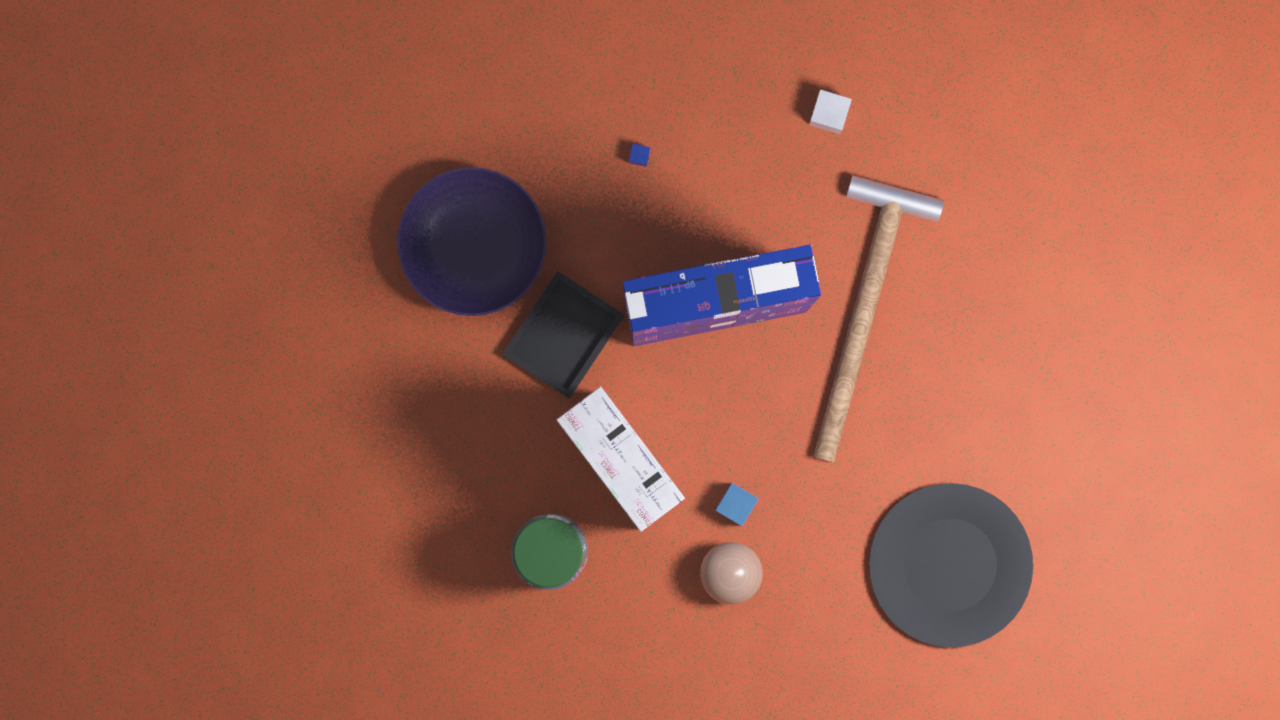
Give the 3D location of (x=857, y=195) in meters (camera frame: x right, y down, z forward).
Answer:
(0.252, -0.191, 3.370)

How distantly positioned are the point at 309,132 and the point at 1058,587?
1.021 metres

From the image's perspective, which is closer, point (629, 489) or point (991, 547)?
point (629, 489)

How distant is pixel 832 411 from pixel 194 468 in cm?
74.4

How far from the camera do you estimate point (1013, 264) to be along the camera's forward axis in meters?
3.389

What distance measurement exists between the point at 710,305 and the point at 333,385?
530 mm

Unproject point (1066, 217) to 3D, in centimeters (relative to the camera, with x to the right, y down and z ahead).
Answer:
(49.8, -16.6, 339.2)

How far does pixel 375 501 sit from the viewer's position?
132.99 inches

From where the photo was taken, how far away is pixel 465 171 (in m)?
3.360

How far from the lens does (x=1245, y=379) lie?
3.382m

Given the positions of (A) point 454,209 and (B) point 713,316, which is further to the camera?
(A) point 454,209

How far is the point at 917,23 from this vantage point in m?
3.403

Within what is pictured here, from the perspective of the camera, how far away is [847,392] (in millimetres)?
3358

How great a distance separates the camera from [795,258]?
3.091m

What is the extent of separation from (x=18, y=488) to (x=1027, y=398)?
3.865 ft

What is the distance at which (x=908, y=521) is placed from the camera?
11.040 ft
